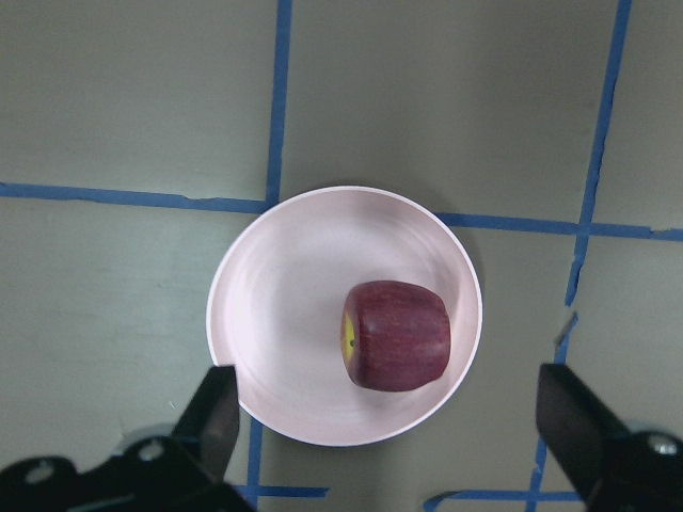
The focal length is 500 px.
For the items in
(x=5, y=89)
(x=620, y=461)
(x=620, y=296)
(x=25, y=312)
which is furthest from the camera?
(x=620, y=296)

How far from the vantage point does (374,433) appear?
1.258ft

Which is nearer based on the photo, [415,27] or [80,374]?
[415,27]

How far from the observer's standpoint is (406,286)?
1.095 feet

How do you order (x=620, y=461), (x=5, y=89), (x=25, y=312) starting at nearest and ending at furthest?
(x=620, y=461), (x=5, y=89), (x=25, y=312)

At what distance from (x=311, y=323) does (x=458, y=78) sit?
209 mm

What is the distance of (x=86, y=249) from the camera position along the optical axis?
0.360m

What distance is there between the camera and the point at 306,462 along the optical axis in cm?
40.7

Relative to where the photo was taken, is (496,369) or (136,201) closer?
(136,201)

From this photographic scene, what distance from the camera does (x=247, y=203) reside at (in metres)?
0.361

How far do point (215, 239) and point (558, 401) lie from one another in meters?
0.285

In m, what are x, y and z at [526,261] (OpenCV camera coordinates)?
(0.136, 0.006, 0.386)

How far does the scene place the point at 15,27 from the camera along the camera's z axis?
0.328m

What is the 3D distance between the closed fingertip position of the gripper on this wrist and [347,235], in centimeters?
21.4

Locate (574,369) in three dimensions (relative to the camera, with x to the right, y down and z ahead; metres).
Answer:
(0.184, 0.095, 0.408)

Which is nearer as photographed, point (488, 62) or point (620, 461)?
point (620, 461)

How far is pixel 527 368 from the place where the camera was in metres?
0.404

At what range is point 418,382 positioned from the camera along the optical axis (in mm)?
319

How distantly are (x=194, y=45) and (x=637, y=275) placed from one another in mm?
374

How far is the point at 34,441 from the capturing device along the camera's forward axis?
1.266 ft

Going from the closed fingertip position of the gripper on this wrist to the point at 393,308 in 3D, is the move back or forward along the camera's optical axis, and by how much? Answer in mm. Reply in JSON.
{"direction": "forward", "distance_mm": 155}

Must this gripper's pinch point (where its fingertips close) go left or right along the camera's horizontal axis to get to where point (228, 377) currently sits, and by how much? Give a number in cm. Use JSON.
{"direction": "left", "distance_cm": 4.4}

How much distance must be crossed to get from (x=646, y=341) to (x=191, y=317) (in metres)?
0.364

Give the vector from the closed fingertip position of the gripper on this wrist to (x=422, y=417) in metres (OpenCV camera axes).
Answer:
(0.043, 0.085, 0.220)

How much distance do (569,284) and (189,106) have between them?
0.314 m

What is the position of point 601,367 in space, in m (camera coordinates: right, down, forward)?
(0.206, 0.093, 0.409)

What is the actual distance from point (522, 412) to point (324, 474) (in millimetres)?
170
